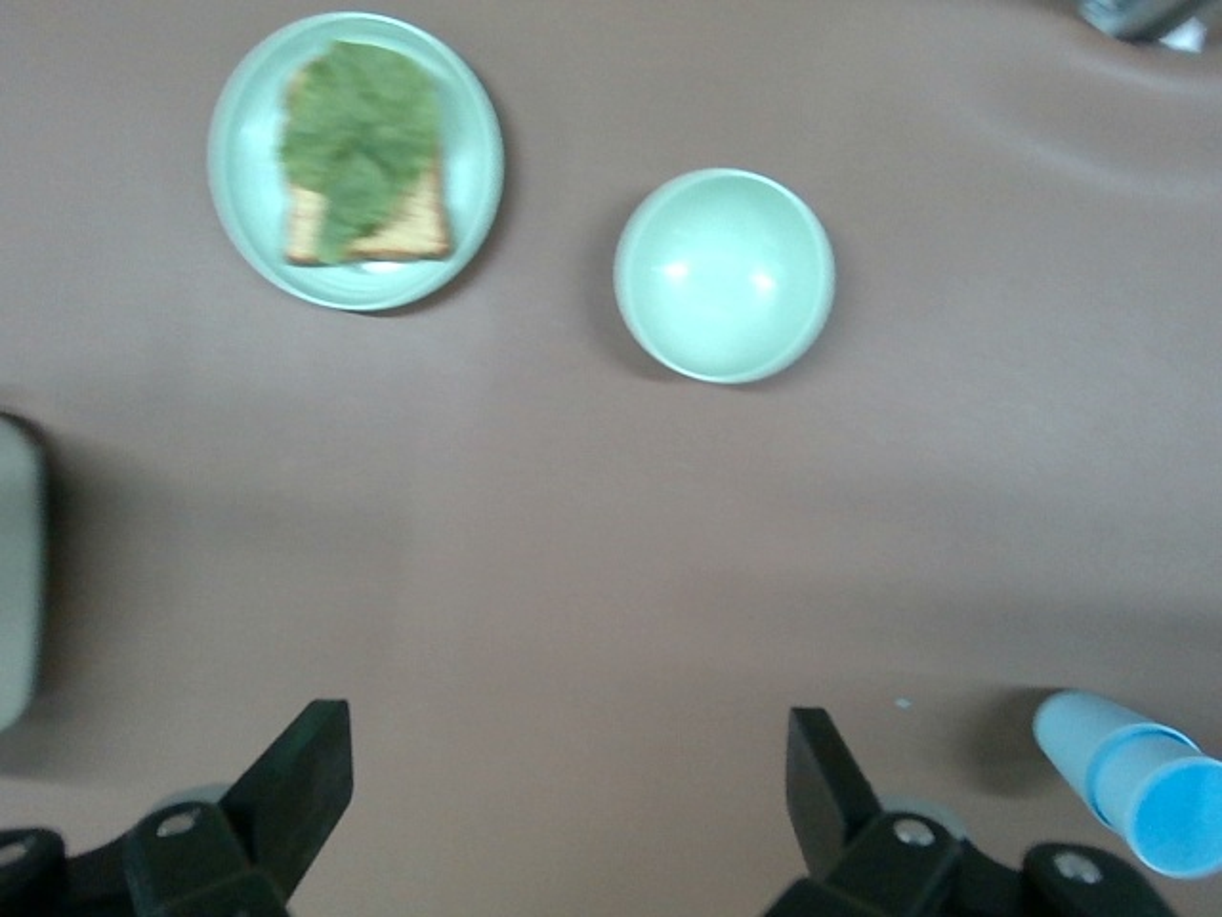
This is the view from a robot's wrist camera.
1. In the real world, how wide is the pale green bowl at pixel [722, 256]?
The pale green bowl at pixel [722, 256]: about 14.0 cm.
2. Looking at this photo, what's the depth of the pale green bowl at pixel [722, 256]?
Approximately 51.7 cm.
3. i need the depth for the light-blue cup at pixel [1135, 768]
Looks like 45.4 cm.
